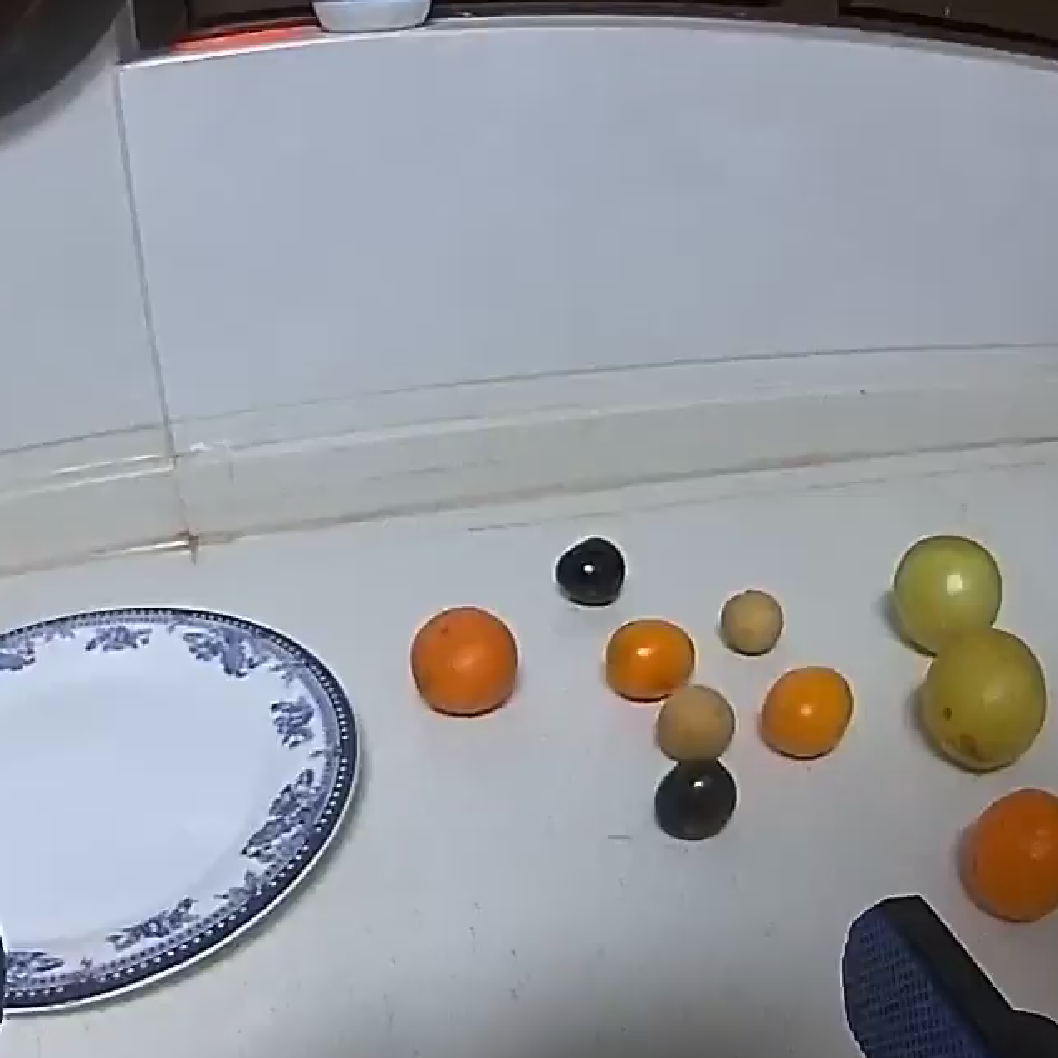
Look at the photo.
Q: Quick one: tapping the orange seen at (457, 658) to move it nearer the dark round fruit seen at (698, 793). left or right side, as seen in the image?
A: left
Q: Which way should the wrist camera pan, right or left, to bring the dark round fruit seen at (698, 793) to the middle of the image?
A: right
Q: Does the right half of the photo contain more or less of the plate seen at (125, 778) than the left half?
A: less
